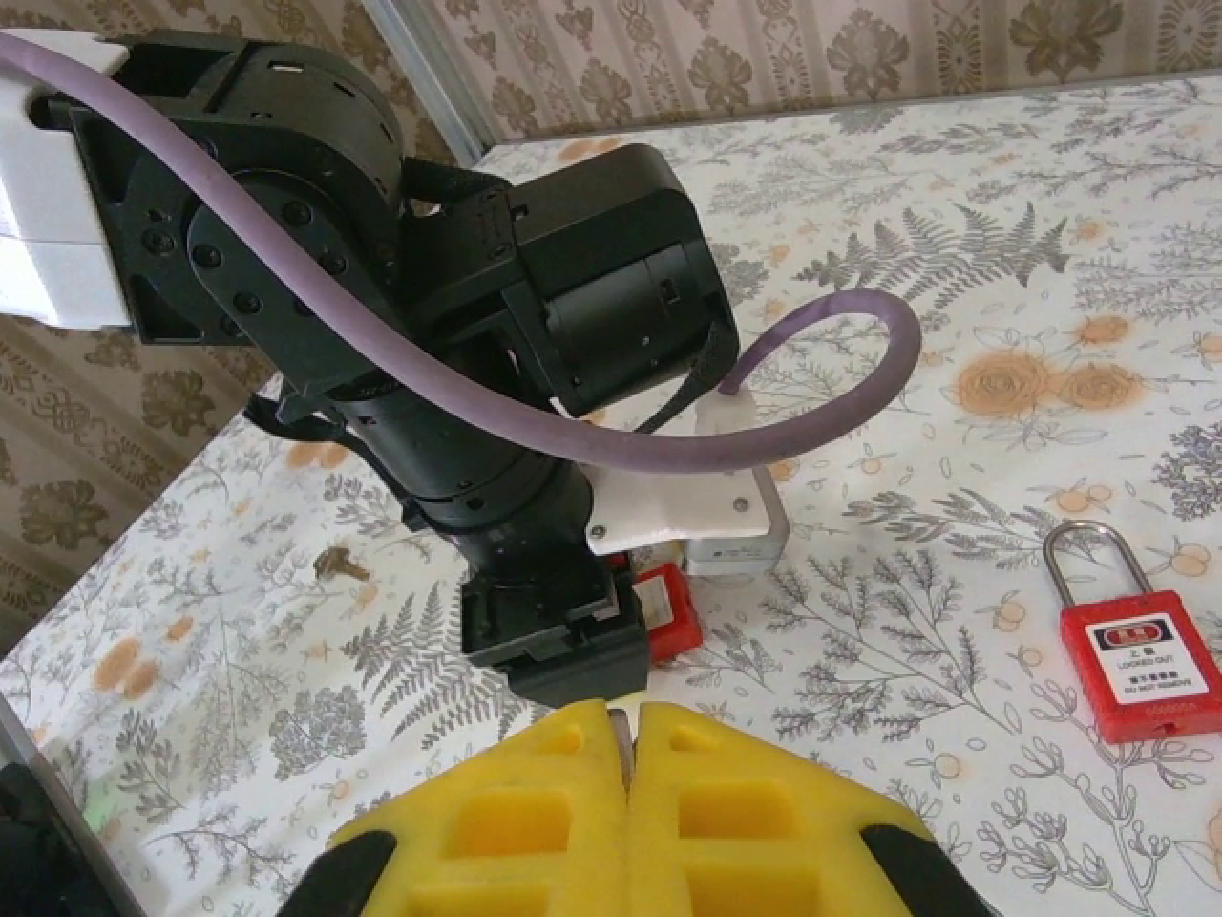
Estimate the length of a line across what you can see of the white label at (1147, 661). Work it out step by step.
Real size ≈ 2.9 cm
Edge pixels: (1140, 617), (1154, 700)
Size in the image = √((1154 - 1140)² + (700 - 617)²) = 84 px
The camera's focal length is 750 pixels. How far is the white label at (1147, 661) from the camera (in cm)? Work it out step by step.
Depth = focal length · real size / size in the image = 750 · 2.9 / 84 = 25.9 cm
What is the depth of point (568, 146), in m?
0.78
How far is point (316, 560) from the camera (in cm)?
50.9
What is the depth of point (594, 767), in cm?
7.4
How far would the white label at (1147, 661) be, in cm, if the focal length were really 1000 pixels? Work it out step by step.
Depth = focal length · real size / size in the image = 1000 · 2.9 / 84 = 34.5 cm
